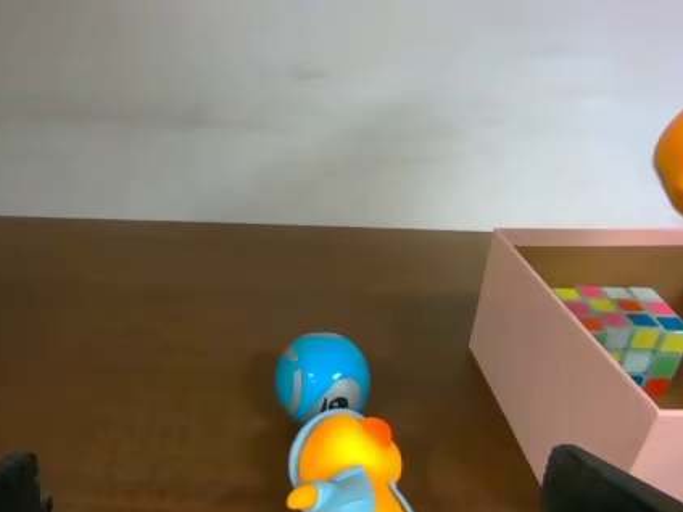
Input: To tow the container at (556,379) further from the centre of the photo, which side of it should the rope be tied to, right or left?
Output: right
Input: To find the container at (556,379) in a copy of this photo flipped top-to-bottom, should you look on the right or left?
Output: right
